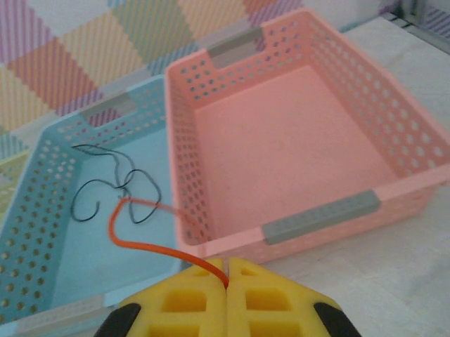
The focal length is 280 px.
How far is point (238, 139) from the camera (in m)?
0.370
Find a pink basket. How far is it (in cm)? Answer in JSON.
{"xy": [304, 149], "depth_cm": 32.4}
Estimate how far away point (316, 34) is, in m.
0.351
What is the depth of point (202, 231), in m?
0.263
